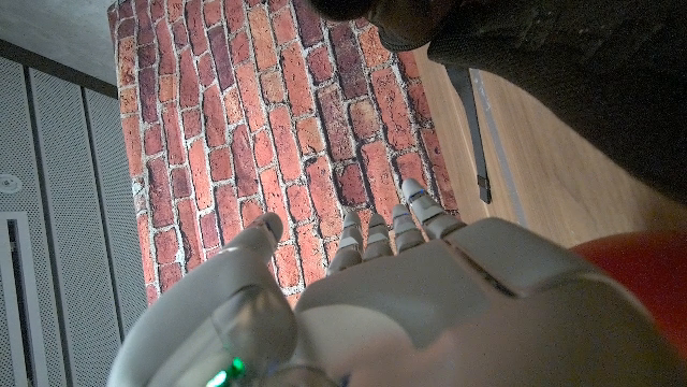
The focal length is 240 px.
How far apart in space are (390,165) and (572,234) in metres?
0.376

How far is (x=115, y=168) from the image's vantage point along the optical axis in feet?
4.315

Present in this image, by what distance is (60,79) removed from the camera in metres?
1.195

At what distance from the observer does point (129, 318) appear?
1205 millimetres

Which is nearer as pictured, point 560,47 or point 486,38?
point 560,47

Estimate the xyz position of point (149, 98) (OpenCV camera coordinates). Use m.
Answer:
(-0.583, -0.287, 0.740)

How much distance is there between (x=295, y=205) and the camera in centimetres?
58.8

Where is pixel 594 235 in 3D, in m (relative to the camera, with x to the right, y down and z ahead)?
(0.174, 0.023, 0.162)

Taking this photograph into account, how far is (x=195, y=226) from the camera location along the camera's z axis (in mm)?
658

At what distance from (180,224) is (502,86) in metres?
0.758

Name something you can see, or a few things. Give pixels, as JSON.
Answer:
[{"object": "red ball", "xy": [633, 282]}]

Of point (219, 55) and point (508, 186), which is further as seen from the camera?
point (219, 55)

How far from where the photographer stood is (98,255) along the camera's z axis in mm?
1156

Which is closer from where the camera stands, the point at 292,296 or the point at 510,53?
the point at 510,53

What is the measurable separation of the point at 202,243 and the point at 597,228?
738 millimetres

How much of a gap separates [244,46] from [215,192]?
38.4 centimetres

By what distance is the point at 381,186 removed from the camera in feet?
1.771

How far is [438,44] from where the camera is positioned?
0.225m
